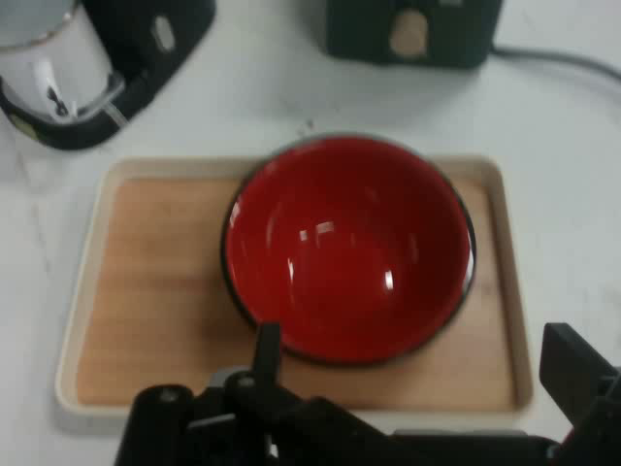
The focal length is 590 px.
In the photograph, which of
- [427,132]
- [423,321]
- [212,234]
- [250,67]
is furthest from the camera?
[250,67]

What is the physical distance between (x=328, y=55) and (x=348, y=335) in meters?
0.26

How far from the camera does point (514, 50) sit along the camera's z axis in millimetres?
497

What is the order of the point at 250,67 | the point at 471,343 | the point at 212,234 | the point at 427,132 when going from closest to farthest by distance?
the point at 471,343
the point at 212,234
the point at 427,132
the point at 250,67

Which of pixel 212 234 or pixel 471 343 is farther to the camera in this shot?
pixel 212 234

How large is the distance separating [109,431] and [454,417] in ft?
0.69

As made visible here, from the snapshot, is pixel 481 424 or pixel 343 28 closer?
pixel 481 424

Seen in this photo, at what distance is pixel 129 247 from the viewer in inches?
16.42

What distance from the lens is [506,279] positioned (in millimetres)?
396

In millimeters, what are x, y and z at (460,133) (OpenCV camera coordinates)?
(116, -77, 458)

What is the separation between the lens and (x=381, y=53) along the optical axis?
478 mm

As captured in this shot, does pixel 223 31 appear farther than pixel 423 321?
Yes

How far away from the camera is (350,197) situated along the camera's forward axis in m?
0.40

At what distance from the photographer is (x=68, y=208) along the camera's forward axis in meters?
0.43

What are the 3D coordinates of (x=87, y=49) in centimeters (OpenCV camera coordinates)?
(-15.8, -13.0, 42.0)

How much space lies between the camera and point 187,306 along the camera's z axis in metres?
0.40

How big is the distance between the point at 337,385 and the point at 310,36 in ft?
1.00

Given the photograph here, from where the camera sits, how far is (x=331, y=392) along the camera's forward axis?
0.37 m

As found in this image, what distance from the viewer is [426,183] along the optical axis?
0.37 m

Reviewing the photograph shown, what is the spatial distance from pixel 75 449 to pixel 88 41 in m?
0.27

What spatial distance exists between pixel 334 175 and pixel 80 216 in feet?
0.62

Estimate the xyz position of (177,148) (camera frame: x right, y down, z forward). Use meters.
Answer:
(-0.104, -0.066, 0.457)

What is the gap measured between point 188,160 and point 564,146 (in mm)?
284
